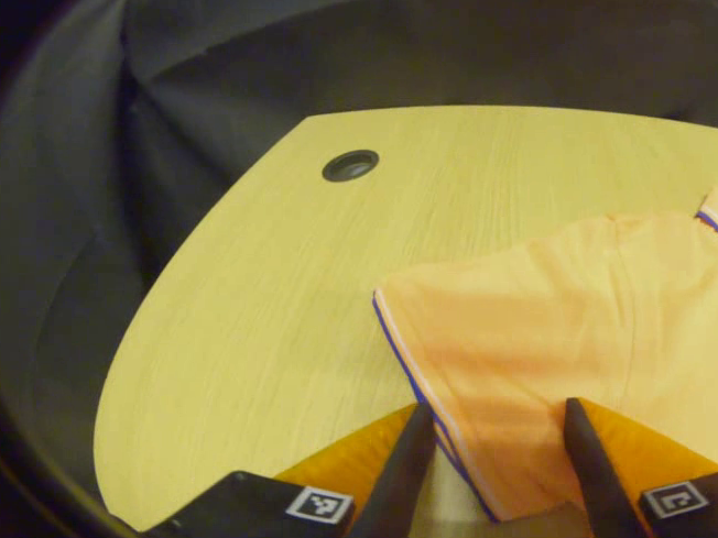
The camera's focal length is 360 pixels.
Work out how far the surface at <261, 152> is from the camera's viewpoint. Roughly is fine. 57 cm
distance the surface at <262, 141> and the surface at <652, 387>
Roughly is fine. 61 cm
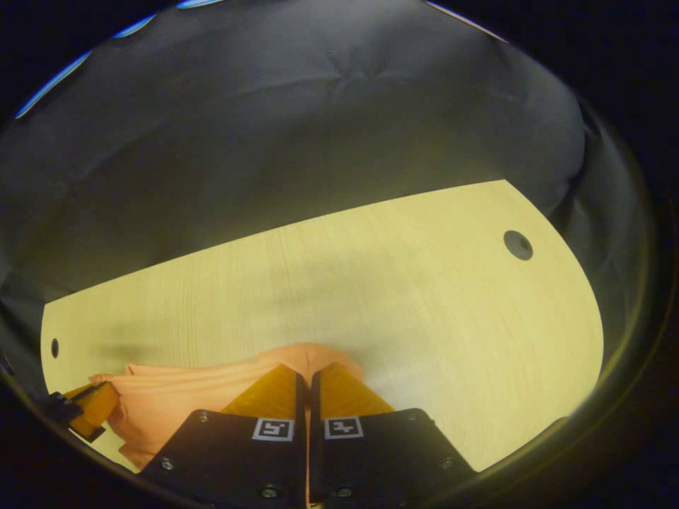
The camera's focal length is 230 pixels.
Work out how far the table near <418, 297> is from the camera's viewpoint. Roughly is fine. 23 cm
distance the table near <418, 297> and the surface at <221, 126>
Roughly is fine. 29 cm
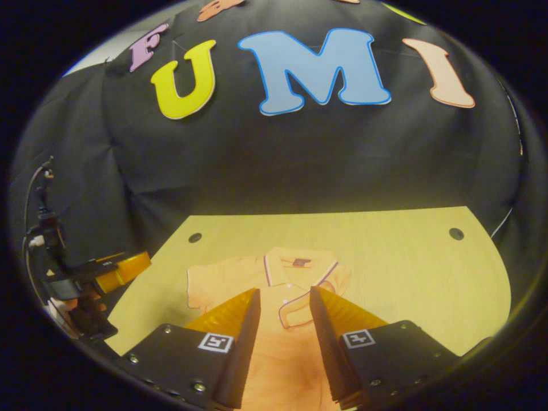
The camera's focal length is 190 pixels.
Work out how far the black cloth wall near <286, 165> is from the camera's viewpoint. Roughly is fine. 54 cm
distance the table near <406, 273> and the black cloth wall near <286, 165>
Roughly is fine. 46 cm
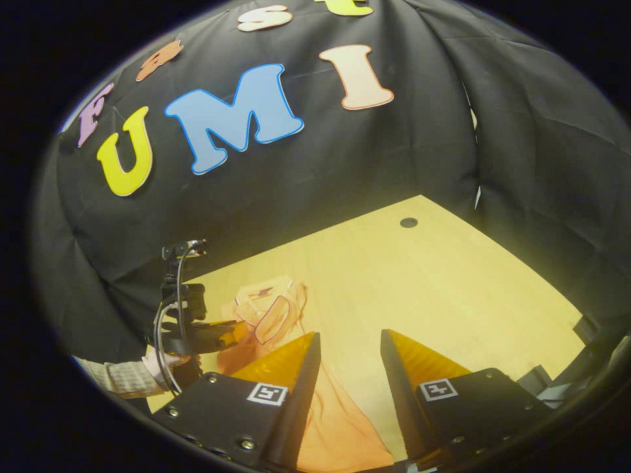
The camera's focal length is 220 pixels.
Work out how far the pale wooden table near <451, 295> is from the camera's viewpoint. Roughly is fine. 32 cm
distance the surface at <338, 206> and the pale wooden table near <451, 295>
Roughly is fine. 49 cm
